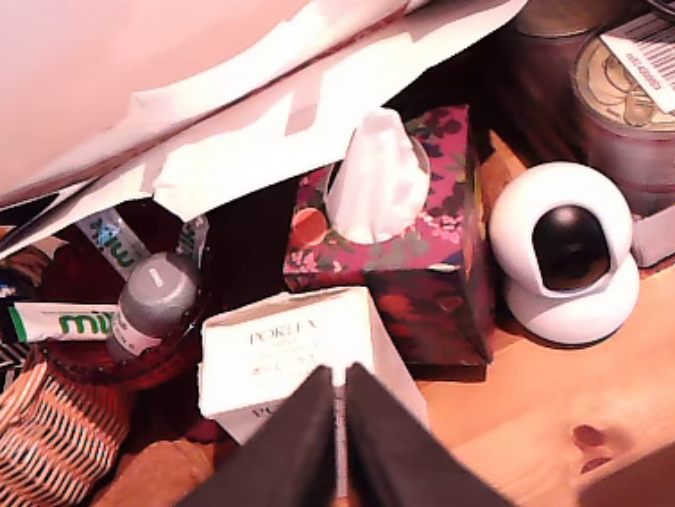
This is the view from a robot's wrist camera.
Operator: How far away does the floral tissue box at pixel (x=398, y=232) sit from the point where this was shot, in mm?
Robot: The floral tissue box at pixel (x=398, y=232) sits about 450mm away.
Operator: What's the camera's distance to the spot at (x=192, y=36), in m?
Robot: It's roughly 0.622m from the lens.
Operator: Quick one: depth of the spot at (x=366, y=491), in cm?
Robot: Around 10.6cm.
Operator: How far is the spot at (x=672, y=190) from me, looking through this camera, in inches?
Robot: Its depth is about 20.2in.
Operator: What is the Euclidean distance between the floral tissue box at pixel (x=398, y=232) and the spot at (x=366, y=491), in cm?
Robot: Approximately 34.8cm.
